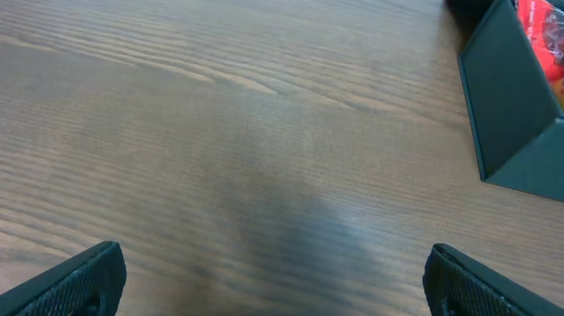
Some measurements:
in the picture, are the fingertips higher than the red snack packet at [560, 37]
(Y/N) N
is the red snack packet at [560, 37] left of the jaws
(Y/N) N
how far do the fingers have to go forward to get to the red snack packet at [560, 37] 0.234 meters
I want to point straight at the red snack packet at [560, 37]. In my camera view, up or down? Up
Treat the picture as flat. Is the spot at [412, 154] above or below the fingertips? Above
